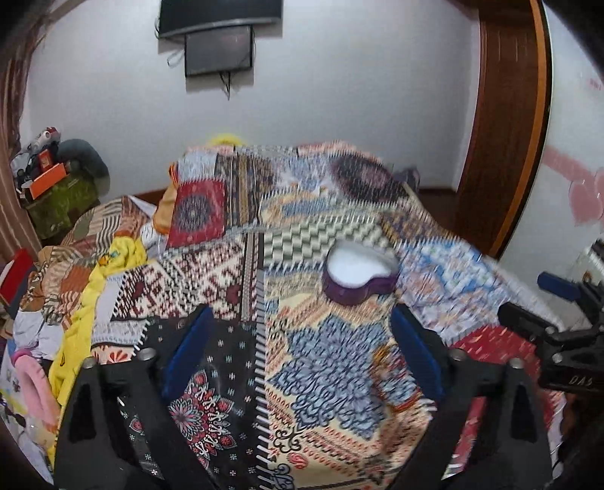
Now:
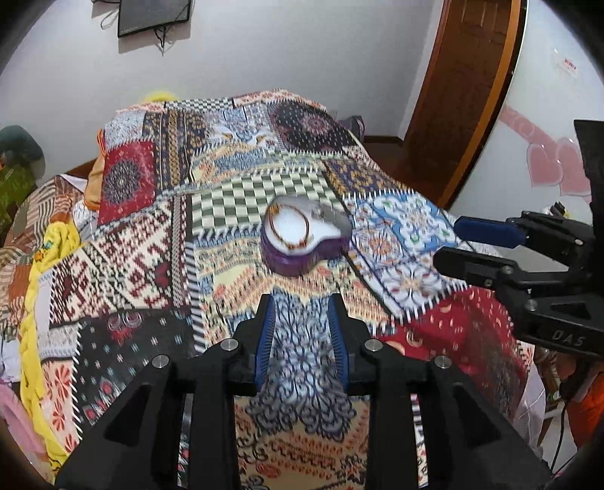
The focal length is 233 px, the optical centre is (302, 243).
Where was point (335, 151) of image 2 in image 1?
[391, 203]
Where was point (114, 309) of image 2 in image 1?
[185, 314]
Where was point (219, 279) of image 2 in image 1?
[284, 302]
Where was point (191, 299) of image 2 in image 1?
[257, 316]
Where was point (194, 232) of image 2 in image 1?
[265, 263]
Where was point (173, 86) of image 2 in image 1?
[237, 128]
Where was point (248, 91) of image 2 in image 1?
[310, 141]
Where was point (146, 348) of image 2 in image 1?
[212, 348]
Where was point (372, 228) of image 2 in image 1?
[418, 271]
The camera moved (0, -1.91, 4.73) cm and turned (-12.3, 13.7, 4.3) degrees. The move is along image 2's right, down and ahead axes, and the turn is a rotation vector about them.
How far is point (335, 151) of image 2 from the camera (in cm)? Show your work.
Same point in image 1: (391, 203)
Lens distortion: small
Corrected for the turn = (391, 203) rotated by (12.3, -13.7, -4.3) degrees = (330, 148)
Disparity in x = 330 - 335 = -5 px, too small to triangulate
Estimated depth ≈ 63.7 cm
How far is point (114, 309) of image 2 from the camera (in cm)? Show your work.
Same point in image 1: (185, 314)
Lens distortion: too large to triangulate
Estimated depth ≈ 16.9 cm
